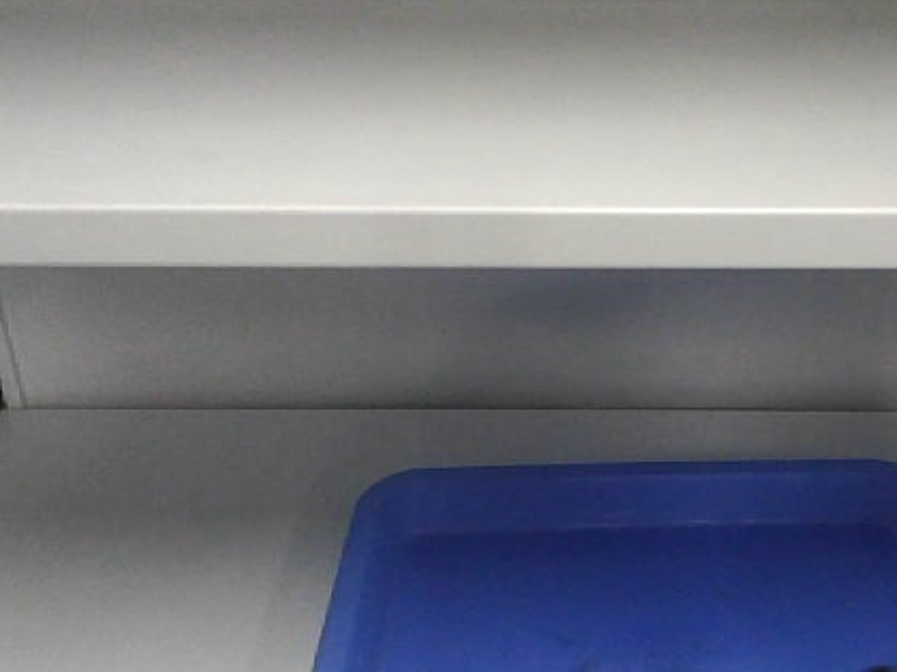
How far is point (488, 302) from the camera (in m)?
0.723
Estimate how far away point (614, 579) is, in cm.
58.1
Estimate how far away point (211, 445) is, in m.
0.705
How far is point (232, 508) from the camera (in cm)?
64.1
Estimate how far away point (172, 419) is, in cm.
73.5
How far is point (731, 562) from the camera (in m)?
0.593
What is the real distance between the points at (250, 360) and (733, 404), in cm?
33.8
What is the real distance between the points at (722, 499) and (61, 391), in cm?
47.1
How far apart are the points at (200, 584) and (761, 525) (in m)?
0.315
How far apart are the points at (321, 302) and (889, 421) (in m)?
0.394
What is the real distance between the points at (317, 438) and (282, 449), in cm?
2.3
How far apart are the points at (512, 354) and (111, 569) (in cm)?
28.4
